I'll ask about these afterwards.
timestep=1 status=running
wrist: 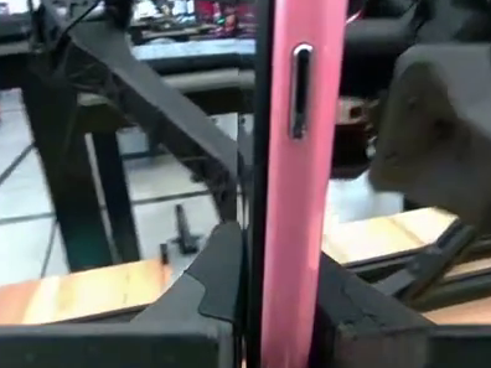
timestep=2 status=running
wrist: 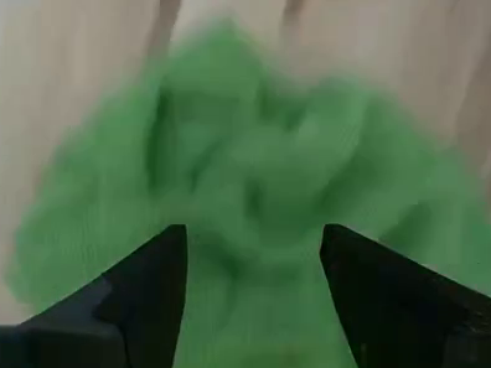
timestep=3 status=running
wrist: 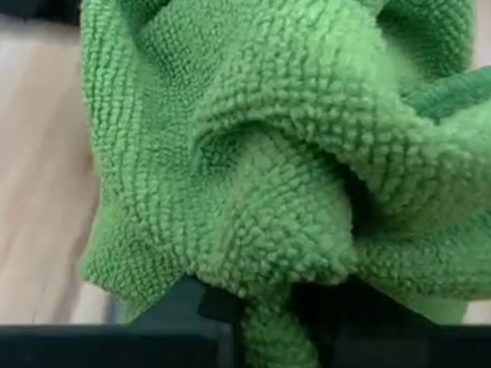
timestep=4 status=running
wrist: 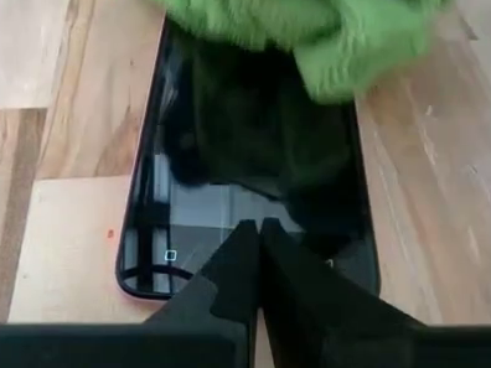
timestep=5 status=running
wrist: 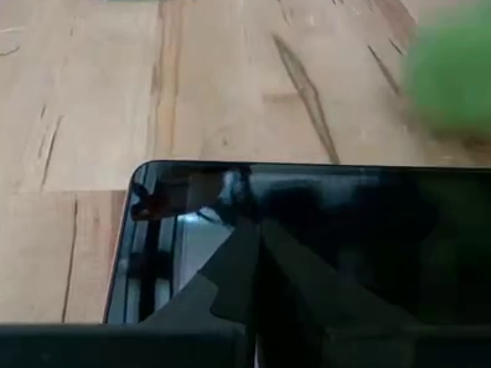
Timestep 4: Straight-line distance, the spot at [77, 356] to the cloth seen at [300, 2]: 13.2 cm.
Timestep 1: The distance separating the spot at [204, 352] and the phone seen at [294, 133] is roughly 3.3 cm.
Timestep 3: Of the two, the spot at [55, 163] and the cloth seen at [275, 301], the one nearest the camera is the cloth seen at [275, 301].
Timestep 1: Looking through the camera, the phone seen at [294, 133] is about 5.8 cm away.
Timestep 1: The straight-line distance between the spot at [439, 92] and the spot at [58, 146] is 56.8 cm.
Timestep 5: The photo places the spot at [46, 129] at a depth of 13.0 cm.
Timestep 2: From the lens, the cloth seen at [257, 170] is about 17.6 cm away.
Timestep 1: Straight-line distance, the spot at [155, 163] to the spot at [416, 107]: 276.2 cm.
